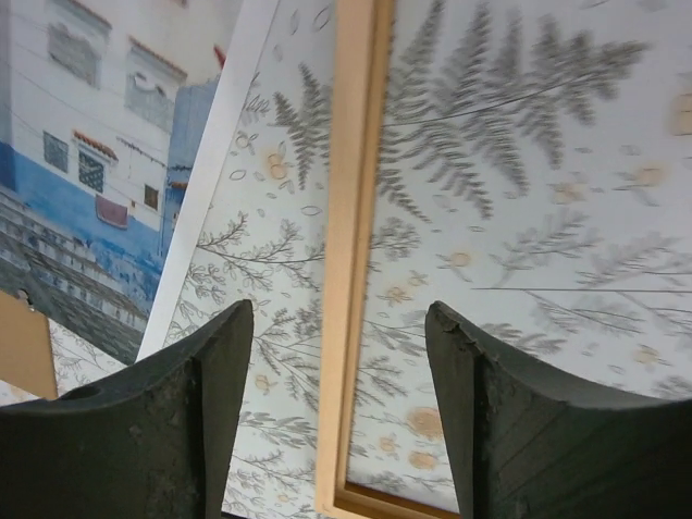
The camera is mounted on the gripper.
Looking at point (312, 235) and point (322, 93), what sits nearer the lens is point (322, 93).
The segment joining point (324, 301) and point (322, 93) has a length of 4 inches.
The vector from point (313, 483) to point (557, 386) has a length of 13 inches.
The range from the camera to point (231, 134) is 9 inches.
From point (231, 134) to point (138, 262) it is 5 inches.
From the viewpoint of this photo, point (313, 483) is 14 inches away.
